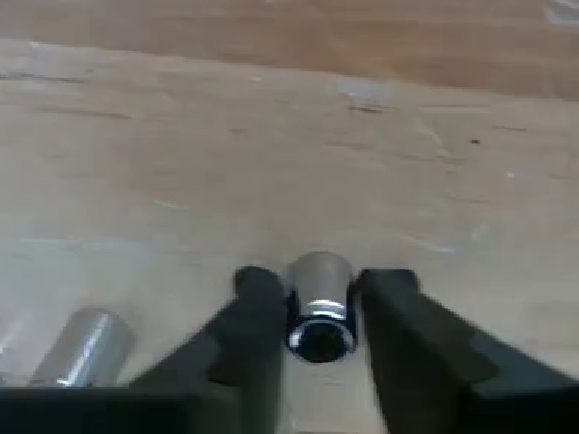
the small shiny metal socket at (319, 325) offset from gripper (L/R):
left: 3 millimetres
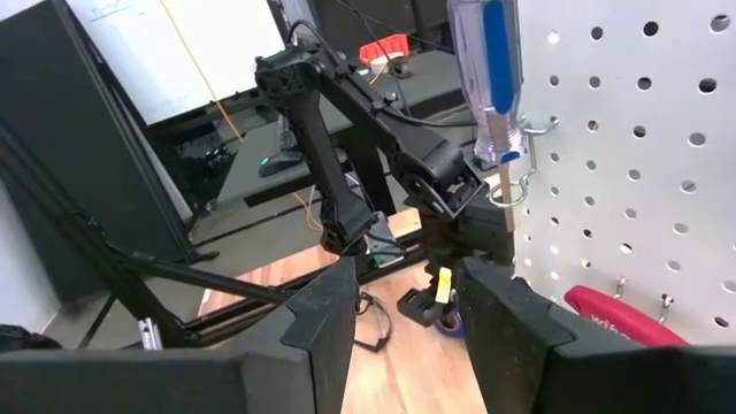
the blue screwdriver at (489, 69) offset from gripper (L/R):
right: 42 millimetres
